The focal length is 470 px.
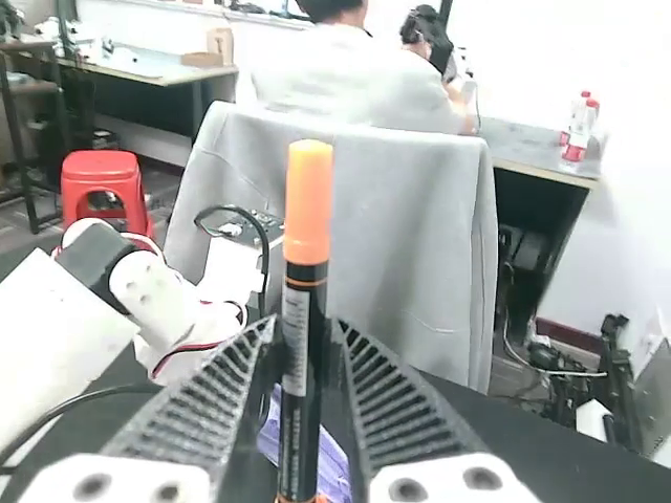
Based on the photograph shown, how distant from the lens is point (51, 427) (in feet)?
1.573

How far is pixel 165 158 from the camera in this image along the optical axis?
106.03 inches

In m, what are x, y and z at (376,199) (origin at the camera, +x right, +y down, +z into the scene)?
(0.072, -0.069, 0.718)

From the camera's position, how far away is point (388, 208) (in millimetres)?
721

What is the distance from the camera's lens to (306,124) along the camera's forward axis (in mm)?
694

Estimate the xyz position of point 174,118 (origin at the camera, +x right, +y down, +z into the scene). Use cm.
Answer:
(-82.6, -67.4, 255.0)

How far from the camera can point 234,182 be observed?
73.3 centimetres

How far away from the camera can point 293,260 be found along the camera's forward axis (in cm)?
12.0

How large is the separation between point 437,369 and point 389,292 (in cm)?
16.8

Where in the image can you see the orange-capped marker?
(309, 210)

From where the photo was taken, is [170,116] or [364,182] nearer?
[364,182]

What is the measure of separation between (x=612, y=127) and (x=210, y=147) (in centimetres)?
139.9

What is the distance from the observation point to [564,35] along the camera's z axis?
1.651 metres

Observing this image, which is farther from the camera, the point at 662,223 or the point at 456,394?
the point at 662,223

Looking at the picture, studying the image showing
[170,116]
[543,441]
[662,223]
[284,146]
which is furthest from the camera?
[170,116]

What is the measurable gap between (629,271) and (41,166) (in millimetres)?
2627

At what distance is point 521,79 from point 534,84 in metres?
0.051

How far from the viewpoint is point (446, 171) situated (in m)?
0.698
